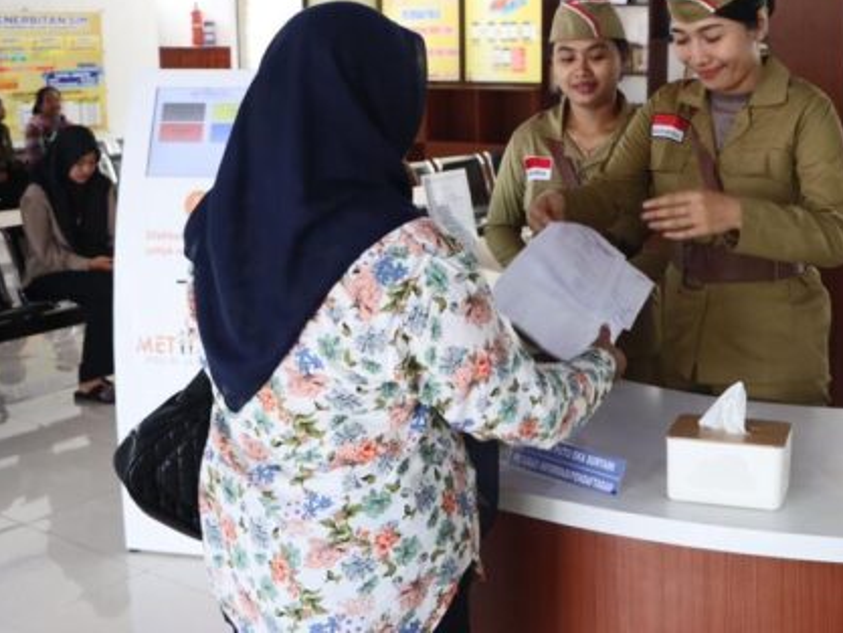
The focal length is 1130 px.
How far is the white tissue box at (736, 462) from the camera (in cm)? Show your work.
Edges: (665, 462), (791, 462)
Actual size: about 18.5 cm
Size in the image = 791 - 665 = 126 px
Depth = focal length * actual size / size in the image = 1130 * 18.5 / 126 = 165.9 cm
